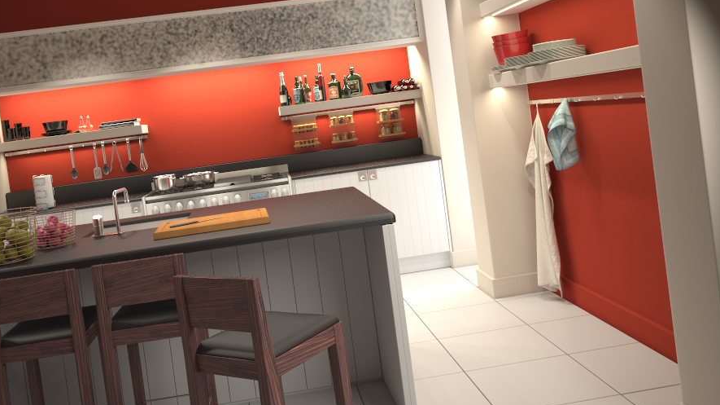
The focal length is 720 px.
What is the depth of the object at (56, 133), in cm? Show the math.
Endpoints: (41, 134), (71, 131)
Physical span ~ 27.9 cm
Span in pixels = sqrt((71 - 41)**2 + (134 - 131)**2) = 30 px
Distance = focal length * physical span / span in pixels = 720 * 27.9 / 30 = 669.6 cm
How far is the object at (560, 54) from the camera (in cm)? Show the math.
Endpoints: (529, 58), (585, 49)
Physical span ~ 34.7 cm
Span in pixels = sqrt((585 - 529)**2 + (58 - 49)**2) = 57 px
Distance = focal length * physical span / span in pixels = 720 * 34.7 / 57 = 438.3 cm
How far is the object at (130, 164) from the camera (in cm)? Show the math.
Endpoints: (128, 138), (128, 173)
Physical span ~ 33.3 cm
Span in pixels = 173 - 138 = 35 px
Distance = focal length * physical span / span in pixels = 720 * 33.3 / 35 = 685.0 cm
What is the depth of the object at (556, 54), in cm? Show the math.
Endpoints: (529, 58), (585, 50)
Physical span ~ 34.5 cm
Span in pixels = sqrt((585 - 529)**2 + (58 - 50)**2) = 57 px
Distance = focal length * physical span / span in pixels = 720 * 34.5 / 57 = 435.8 cm
